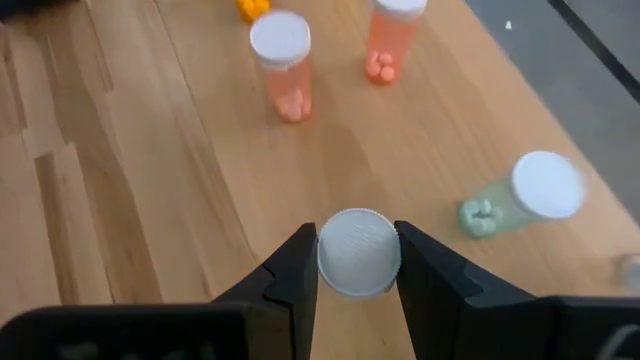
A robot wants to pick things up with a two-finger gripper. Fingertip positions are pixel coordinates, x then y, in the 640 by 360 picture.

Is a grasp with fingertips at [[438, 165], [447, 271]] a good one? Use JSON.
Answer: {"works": false, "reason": "slips"}

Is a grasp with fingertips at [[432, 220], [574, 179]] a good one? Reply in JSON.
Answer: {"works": true}

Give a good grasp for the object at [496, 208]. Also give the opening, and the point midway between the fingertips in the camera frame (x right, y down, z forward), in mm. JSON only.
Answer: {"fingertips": [[478, 157], [536, 253]], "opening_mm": 49, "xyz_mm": [82, 10, 147]}

